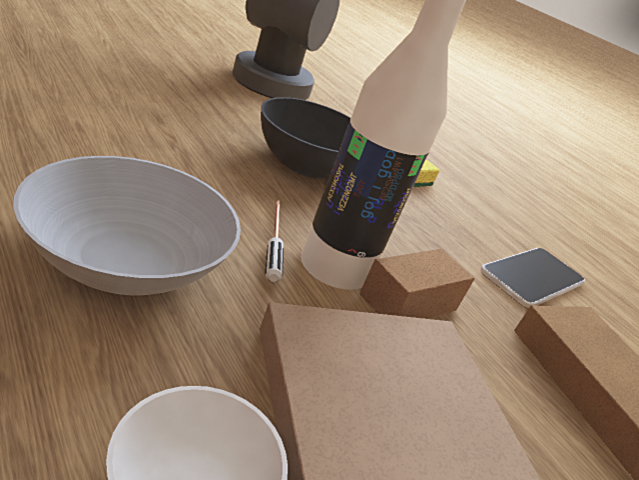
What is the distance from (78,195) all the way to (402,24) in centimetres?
176.2

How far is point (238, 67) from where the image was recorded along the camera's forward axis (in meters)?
0.931

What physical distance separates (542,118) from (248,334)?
4.120 feet

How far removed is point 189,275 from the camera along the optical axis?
1.339ft

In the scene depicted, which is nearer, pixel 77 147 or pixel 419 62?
pixel 419 62

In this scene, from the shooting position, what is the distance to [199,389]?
356 mm

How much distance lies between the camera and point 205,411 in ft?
1.175

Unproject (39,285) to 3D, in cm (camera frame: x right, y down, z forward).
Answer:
(-21.2, 3.4, 42.3)

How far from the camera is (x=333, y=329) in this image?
0.440 meters

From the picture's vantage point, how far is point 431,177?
0.819 meters

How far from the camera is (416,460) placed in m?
0.359

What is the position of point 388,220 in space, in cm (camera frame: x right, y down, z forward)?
(6.3, -1.8, 51.0)

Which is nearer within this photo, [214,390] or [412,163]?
[214,390]

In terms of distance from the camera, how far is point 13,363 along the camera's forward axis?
1.182ft

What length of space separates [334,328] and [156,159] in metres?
0.322

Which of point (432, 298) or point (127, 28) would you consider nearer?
point (432, 298)

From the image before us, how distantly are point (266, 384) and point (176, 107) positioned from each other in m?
0.490

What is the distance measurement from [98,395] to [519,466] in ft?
0.940

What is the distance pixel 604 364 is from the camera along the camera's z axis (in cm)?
51.3

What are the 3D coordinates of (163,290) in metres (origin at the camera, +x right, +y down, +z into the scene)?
(-0.117, 0.038, 0.417)

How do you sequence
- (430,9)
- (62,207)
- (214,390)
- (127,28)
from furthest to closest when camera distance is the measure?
(127,28) → (62,207) → (430,9) → (214,390)

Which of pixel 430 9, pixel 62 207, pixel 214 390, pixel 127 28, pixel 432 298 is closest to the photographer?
pixel 214 390

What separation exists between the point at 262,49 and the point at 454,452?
0.737 metres
